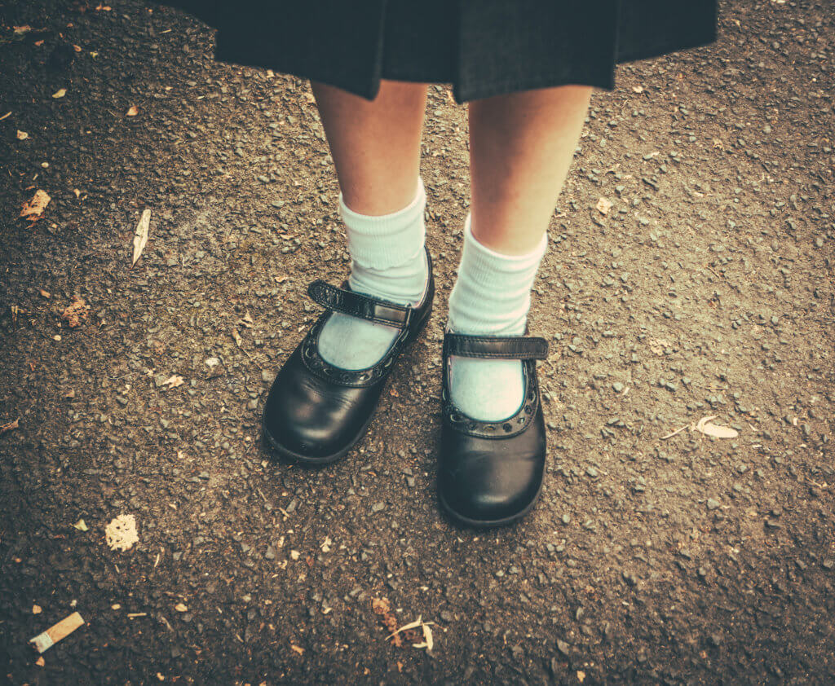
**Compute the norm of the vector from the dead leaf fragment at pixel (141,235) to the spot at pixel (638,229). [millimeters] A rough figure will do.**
Approx. 440 mm

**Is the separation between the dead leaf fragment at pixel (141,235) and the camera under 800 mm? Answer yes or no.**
Yes

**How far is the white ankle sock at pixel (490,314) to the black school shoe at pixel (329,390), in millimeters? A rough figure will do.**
Approx. 122 mm

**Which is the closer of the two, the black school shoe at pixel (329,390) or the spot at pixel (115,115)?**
The black school shoe at pixel (329,390)

